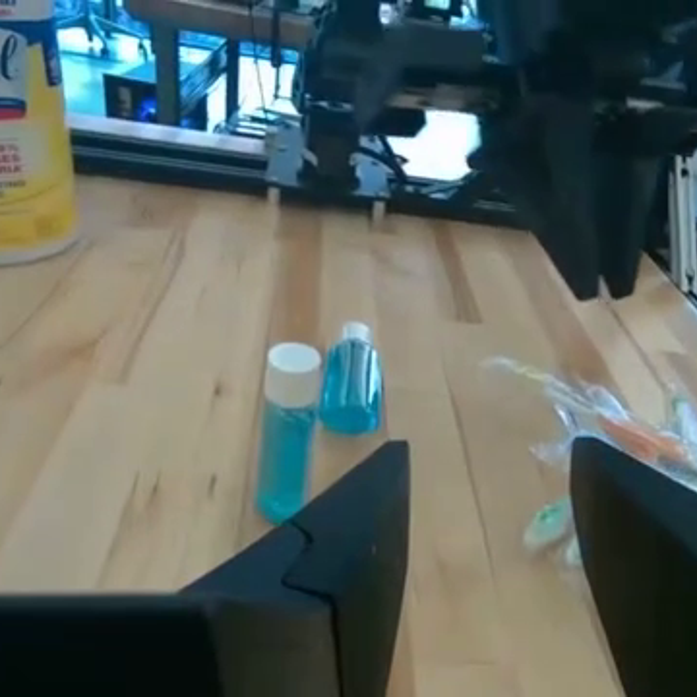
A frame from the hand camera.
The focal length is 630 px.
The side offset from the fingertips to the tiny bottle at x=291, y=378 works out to 7.2 centimetres left.
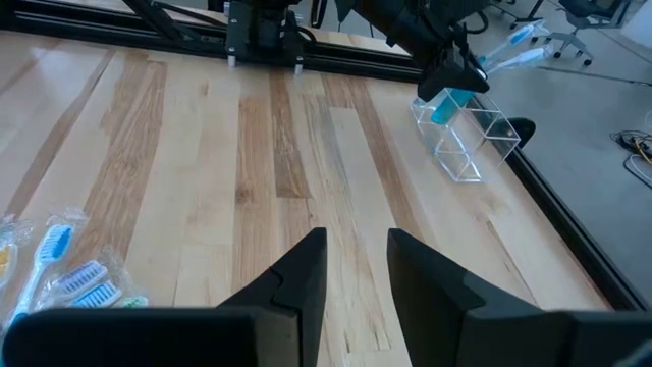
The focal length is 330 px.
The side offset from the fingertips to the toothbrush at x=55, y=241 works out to 21.1 centimetres left.
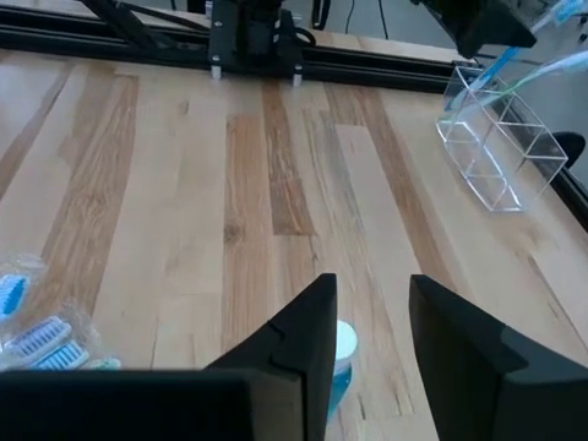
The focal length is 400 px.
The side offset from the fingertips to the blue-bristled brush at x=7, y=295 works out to 21.2 centimetres left.
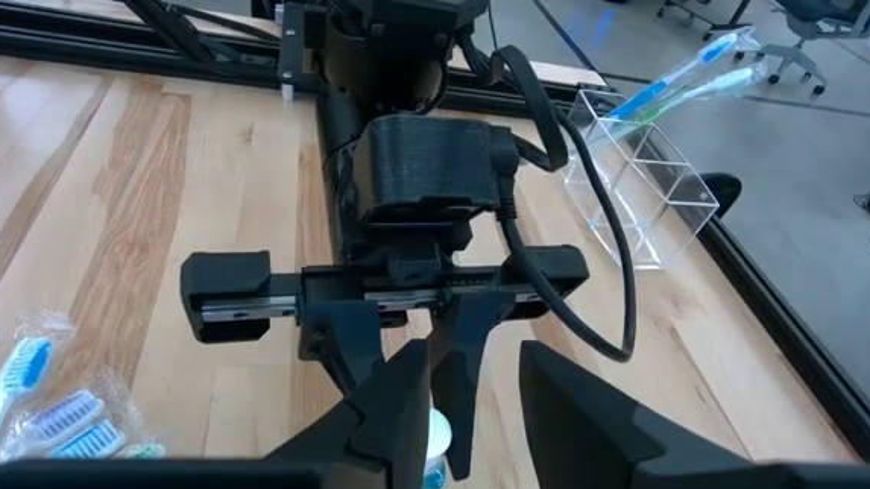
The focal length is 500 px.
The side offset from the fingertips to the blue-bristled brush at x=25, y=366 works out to 21.1 centimetres left.
